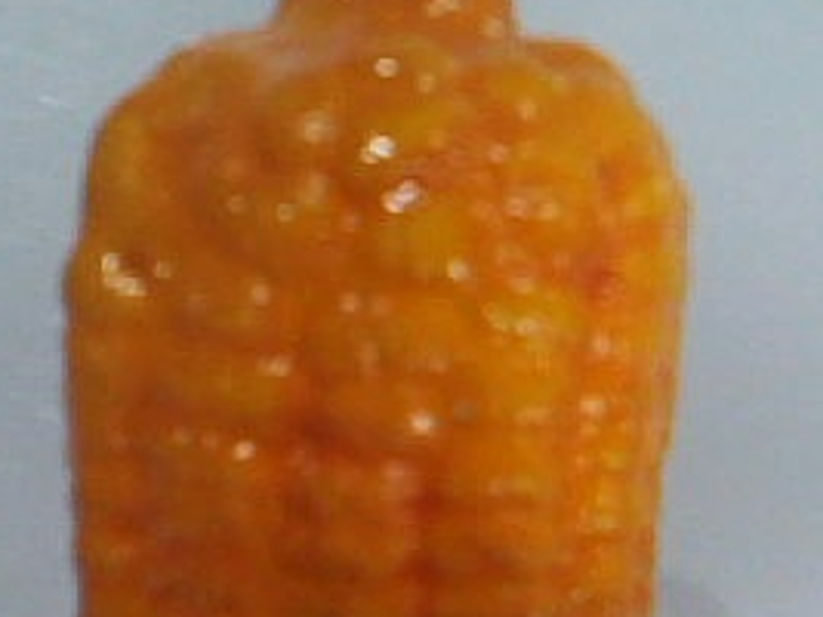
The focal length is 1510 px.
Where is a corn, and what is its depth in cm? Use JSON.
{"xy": [377, 266], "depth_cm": 9.0}
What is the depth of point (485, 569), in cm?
9.3
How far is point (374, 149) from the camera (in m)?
0.09
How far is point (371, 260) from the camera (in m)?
0.09
